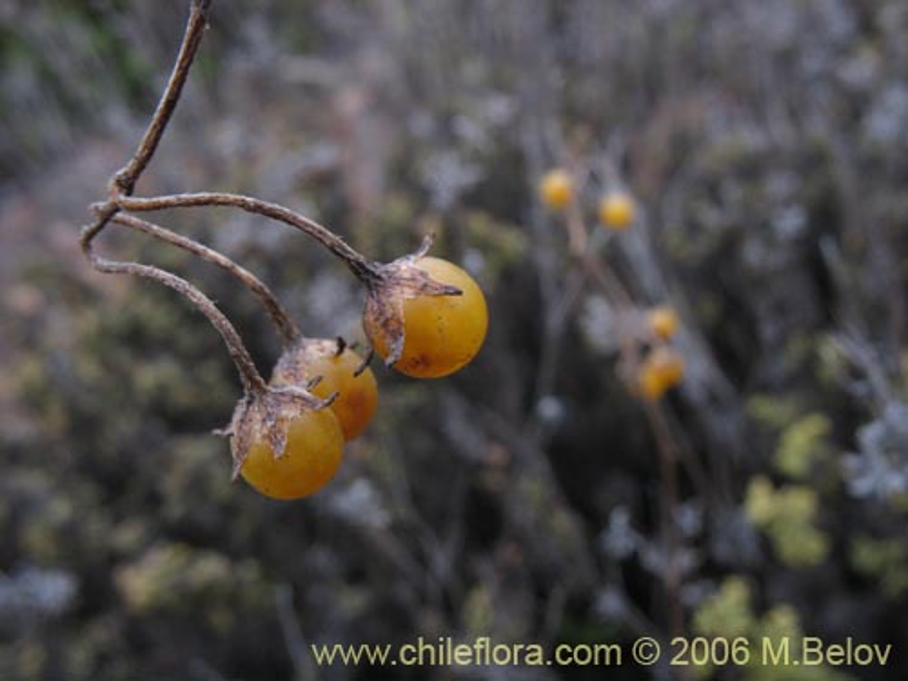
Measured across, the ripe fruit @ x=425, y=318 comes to 11 mm.
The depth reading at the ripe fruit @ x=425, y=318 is 104 mm.
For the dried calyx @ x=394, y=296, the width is 11 mm.
